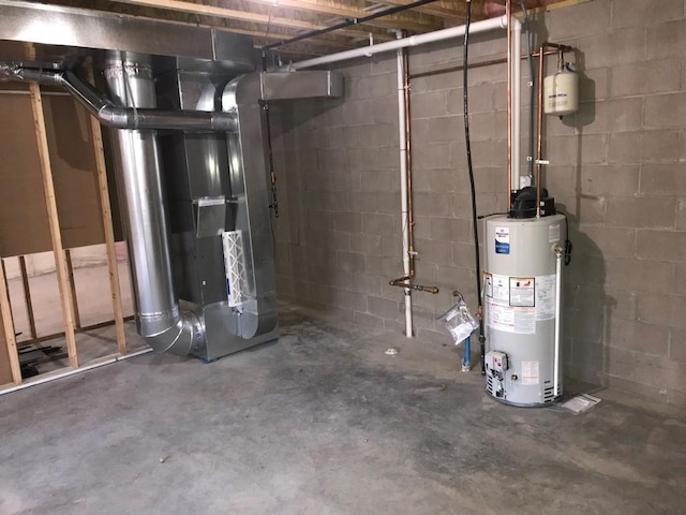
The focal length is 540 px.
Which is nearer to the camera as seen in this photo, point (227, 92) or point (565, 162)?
point (565, 162)

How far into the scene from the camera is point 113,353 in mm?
4082

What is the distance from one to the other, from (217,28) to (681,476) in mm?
3412

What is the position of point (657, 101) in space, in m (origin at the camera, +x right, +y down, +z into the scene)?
(1.57, -0.78, 2.67)

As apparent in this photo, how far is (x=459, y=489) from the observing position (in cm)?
225

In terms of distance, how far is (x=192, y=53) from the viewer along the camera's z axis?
3.18 metres

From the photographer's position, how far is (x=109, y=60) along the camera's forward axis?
3191 millimetres

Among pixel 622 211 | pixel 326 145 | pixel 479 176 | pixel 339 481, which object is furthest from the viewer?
pixel 326 145

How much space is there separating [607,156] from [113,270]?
3.34 meters

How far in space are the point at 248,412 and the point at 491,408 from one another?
136 centimetres

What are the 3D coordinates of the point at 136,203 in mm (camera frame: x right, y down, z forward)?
(-1305, -342, 3387)

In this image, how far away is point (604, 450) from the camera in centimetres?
247

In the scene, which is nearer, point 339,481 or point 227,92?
point 339,481

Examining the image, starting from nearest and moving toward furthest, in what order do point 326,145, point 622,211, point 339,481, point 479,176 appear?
point 339,481
point 622,211
point 479,176
point 326,145

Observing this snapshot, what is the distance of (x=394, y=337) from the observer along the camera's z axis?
13.6 feet

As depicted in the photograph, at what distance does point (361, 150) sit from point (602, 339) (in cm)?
221

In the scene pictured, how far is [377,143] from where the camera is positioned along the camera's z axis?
4086mm

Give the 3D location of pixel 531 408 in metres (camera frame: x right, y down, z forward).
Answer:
(1.01, 0.81, 2.88)

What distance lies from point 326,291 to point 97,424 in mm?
2282

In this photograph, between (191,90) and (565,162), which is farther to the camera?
(191,90)

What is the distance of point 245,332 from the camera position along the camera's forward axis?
12.8 feet

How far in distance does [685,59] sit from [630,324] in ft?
4.48

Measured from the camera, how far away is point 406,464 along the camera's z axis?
2.46 m
